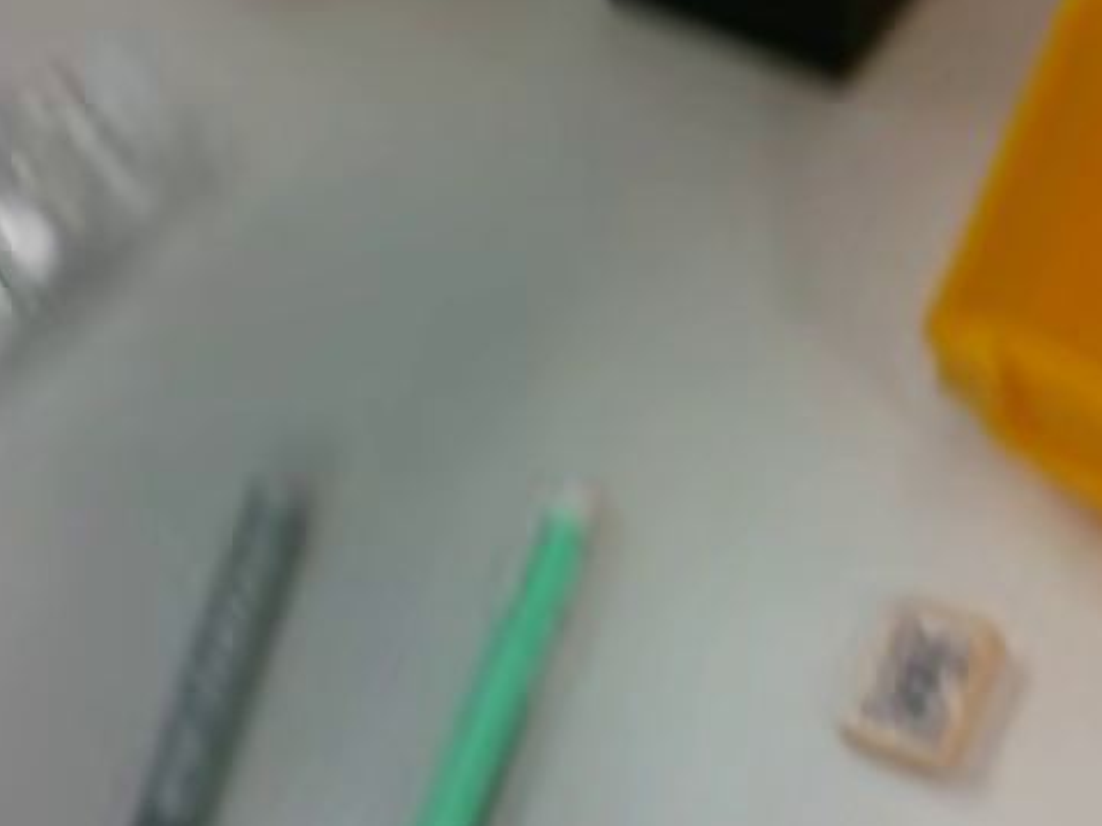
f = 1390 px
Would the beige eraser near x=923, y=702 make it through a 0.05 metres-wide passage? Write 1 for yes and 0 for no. 1
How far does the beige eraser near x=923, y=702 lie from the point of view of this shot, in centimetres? 28.3 centimetres
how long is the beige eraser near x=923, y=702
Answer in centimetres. 3.5 centimetres
